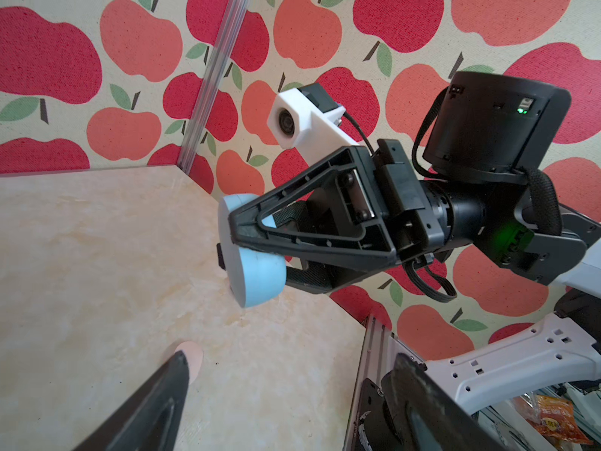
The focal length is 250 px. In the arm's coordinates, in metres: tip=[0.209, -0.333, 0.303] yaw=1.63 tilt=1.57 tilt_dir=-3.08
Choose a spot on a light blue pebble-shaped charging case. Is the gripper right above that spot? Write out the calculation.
Light blue pebble-shaped charging case: pixel (258, 281)
Spot straight below the gripper: below the image
Gap right in the image: about -0.015 m
Gap up in the image: about 0.045 m
Image right, in the arm's axes = (cos(yaw), sin(yaw)) = (cos(1.63), sin(1.63)) = (-0.059, 0.998)
Image up, in the arm's axes = (-sin(yaw), cos(yaw)) = (-0.998, -0.059)
Move = gap right * image right + gap up * image up = -0.015 * (-0.059, 0.998) + 0.045 * (-0.998, -0.059) = (-0.044, -0.018) m
New position = tip + move = (0.209, -0.333) + (-0.044, -0.018) = (0.165, -0.351) m
Distance to move = sqrt((-0.044)^2 + (-0.018)^2) = 0.048 m
Lined up (within 0.02 m)? 0.048 >= 0.02, so no
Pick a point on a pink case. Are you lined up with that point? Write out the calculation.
Pink case: pixel (195, 353)
Spot straight below the gripper: below the image
Gap right in the image: about -0.006 m
Gap up in the image: about 0.179 m
Image right, in the arm's axes = (cos(yaw), sin(yaw)) = (cos(1.63), sin(1.63)) = (-0.059, 0.998)
Image up, in the arm's axes = (-sin(yaw), cos(yaw)) = (-0.998, -0.059)
Move = gap right * image right + gap up * image up = -0.006 * (-0.059, 0.998) + 0.179 * (-0.998, -0.059) = (-0.178, -0.017) m
New position = tip + move = (0.209, -0.333) + (-0.178, -0.017) = (0.031, -0.350) m
Distance to move = sqrt((-0.178)^2 + (-0.017)^2) = 0.179 m
Lined up (within 0.02 m)? 0.179 >= 0.02, so no
